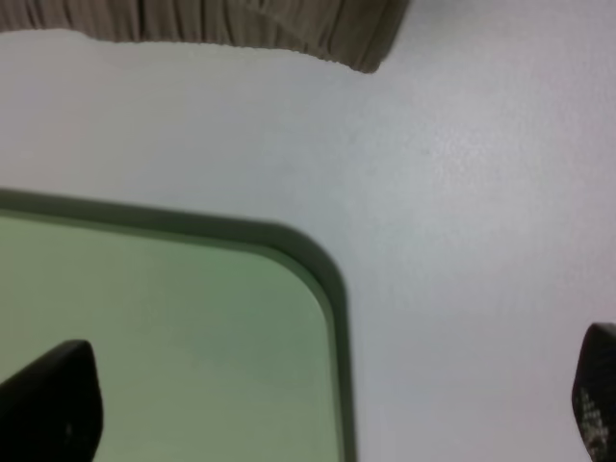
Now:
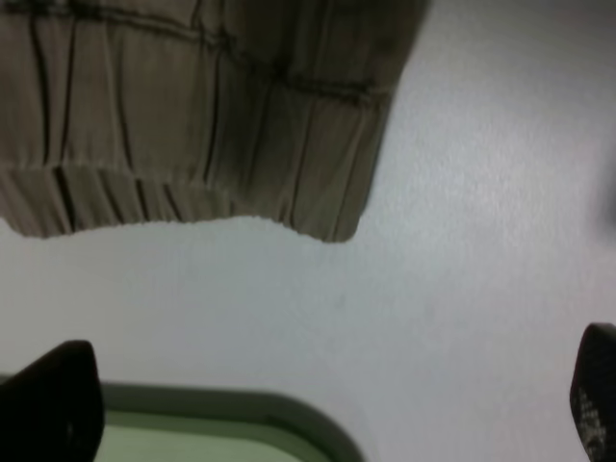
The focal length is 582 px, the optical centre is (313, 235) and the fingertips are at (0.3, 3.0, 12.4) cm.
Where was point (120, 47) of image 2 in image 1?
out of view
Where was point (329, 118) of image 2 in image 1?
out of view
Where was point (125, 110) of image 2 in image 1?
out of view
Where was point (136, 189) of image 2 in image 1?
[199, 6]
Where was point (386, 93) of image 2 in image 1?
out of view
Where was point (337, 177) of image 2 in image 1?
[374, 6]
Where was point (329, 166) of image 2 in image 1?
out of view
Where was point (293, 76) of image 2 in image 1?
out of view
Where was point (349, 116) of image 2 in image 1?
out of view
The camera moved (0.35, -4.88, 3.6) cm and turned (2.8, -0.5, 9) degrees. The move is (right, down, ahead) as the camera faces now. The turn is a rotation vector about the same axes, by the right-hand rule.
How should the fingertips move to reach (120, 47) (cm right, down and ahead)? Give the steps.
In image 1: out of view, so can't triangulate
Estimated depth ≈ 14.9 cm
Right of the camera = (x − centre x) × depth / focal length = (120 − 313) × 14.9 / 582 = -4.9 cm
Down from the camera = (y − centre y) × depth / focal length = (47 − 235) × 14.9 / 582 = -4.8 cm
Offset = (right, down, depth) − fingertips = (-4.9, -4.8, 14.9) − (0.3, 3.0, 12.4) = (-5.2, -7.8, 2.5) cm
Between the fingers? no
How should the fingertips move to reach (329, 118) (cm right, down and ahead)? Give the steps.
In image 1: out of view, so can't triangulate
Estimated depth ≈ 13.8 cm
Right of the camera = (x − centre x) × depth / focal length = (329 − 313) × 13.8 / 582 = 0.4 cm
Down from the camera = (y − centre y) × depth / focal length = (118 − 235) × 13.8 / 582 = -2.8 cm
Offset = (right, down, depth) − fingertips = (0.4, -2.8, 13.8) − (0.3, 3.0, 12.4) = (0.1, -5.8, 1.4) cm
Between the fingers? no
